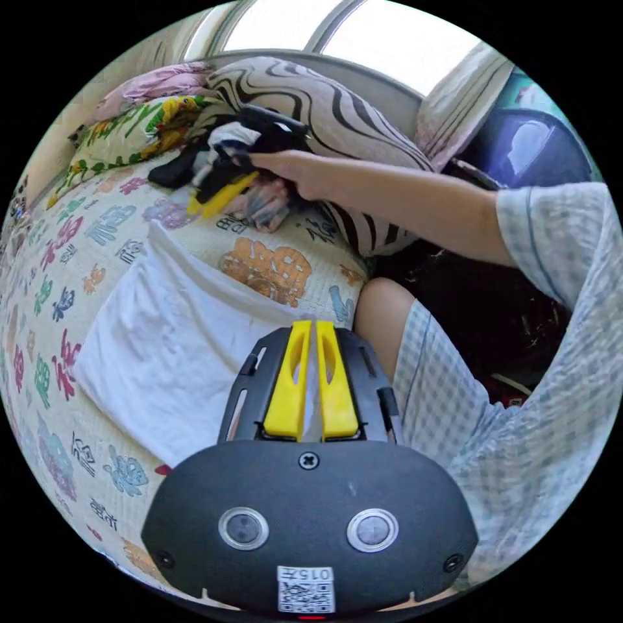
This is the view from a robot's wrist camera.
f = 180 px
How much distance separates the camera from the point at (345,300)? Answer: 13.7 inches
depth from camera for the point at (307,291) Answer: 12.9 inches
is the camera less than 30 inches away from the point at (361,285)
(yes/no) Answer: yes
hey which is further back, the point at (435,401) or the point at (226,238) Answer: the point at (226,238)
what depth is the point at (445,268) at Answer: 12.9 inches
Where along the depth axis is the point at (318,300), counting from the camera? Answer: 12.8 inches
